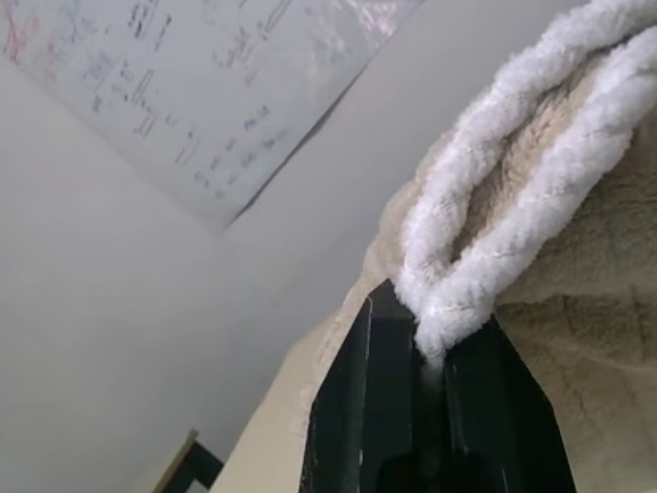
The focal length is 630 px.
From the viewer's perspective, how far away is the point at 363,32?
1055mm

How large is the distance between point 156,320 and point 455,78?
850 millimetres

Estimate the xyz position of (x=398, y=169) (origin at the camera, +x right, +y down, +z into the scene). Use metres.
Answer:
(0.130, -0.141, 1.148)

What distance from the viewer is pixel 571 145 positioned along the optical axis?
9.5 cm

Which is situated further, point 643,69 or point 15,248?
point 15,248

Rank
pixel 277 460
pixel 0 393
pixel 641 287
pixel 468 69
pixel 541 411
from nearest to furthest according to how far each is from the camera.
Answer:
1. pixel 541 411
2. pixel 641 287
3. pixel 277 460
4. pixel 468 69
5. pixel 0 393

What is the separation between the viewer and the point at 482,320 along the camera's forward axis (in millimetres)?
103

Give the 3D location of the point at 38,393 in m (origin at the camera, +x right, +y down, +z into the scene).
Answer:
(-0.739, 0.378, 1.629)

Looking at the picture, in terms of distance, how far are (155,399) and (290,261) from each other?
22.26 inches

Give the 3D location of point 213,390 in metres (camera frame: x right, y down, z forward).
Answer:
(-0.271, 0.345, 1.510)

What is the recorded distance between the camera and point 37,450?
68.08 inches

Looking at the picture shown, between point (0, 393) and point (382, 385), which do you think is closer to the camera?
point (382, 385)

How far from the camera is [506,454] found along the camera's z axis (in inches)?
3.11

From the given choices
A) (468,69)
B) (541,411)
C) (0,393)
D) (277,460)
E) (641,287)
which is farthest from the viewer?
(0,393)

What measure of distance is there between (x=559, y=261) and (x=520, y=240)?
0.101 ft

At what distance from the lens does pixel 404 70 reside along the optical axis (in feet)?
3.507

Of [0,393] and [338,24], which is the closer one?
[338,24]

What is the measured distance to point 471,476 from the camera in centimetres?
8.1

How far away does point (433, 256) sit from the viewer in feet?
0.356

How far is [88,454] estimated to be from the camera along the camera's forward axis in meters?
1.699

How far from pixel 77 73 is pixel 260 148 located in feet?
1.226

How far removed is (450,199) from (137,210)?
1.279 m

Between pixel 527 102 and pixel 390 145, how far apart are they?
1043 millimetres
